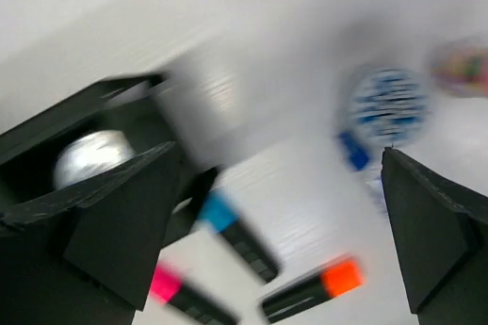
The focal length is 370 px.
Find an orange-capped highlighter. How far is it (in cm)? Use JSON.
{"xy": [338, 278], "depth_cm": 35.9}
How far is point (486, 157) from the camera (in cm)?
36.4
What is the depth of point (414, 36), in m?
0.344
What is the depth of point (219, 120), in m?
0.346
